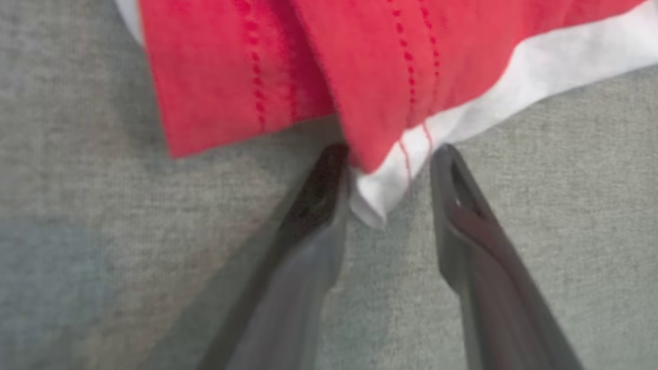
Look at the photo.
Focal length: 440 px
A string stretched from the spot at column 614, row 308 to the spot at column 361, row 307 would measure 10.3 cm.
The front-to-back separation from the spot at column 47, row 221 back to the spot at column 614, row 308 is 7.4 cm.
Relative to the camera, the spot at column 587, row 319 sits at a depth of 13.8 cm.
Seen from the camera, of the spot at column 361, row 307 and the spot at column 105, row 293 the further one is the spot at column 361, row 307.
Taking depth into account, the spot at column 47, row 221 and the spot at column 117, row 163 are 1.3 cm apart.
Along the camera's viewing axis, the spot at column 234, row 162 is 8.3 cm out.
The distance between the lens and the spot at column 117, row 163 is 7.5 cm.
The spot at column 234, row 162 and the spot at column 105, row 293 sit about 2.9 cm from each other.
